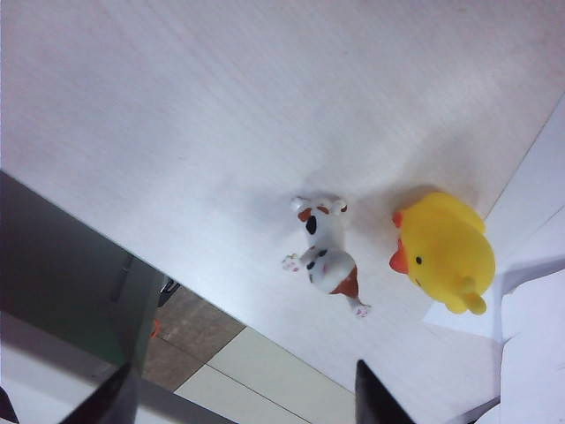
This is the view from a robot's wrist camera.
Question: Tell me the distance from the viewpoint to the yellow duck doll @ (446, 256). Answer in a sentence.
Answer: The z-distance from the camera to the yellow duck doll @ (446, 256) is 6.4 inches.

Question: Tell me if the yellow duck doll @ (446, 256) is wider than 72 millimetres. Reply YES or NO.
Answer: NO

